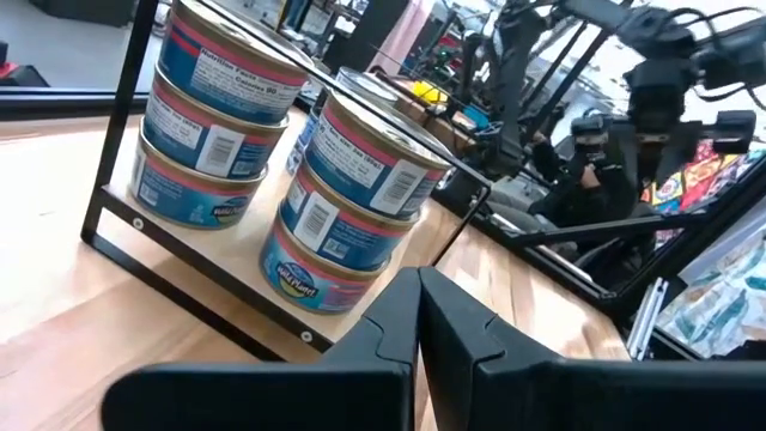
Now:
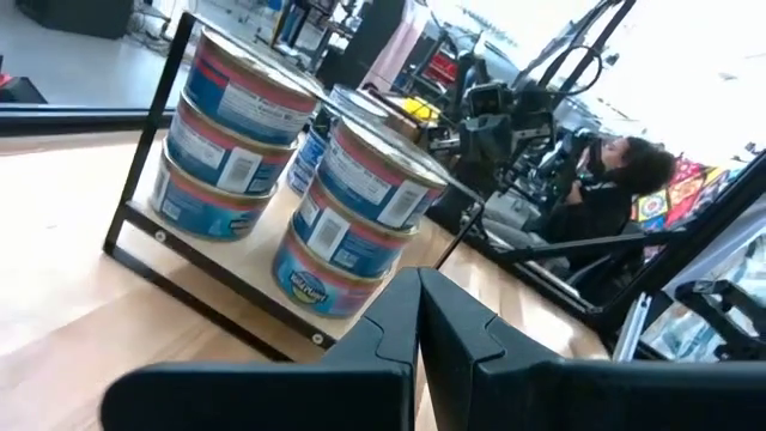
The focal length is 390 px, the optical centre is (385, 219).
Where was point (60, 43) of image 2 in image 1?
[64, 30]
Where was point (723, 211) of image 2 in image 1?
[746, 192]
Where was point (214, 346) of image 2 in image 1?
[200, 341]
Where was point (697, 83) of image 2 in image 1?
hidden
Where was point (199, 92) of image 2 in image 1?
[170, 63]
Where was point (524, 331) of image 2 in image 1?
[534, 319]
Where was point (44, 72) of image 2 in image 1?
[48, 59]
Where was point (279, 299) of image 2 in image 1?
[266, 294]
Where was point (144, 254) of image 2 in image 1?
[125, 243]
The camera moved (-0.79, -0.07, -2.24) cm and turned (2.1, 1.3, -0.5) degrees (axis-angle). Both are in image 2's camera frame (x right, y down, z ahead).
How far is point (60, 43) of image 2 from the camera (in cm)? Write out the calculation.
Match in image 1: (64, 30)
Lens distortion: small
Without the rotation = (64, 30) rotated by (-2.1, -1.3, 0.5) degrees = (56, 41)
Parallax in x = 56 - 60 = -4 px, too small to triangulate
Depth: about 279.5 cm
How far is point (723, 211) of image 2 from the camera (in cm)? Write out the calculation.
Match in image 1: (746, 192)
Lens distortion: small
Without the rotation = (746, 192) rotated by (-2.1, -1.3, 0.5) degrees = (729, 210)
Parallax in x = 729 - 723 = 6 px, too small to triangulate
Depth: about 63.5 cm
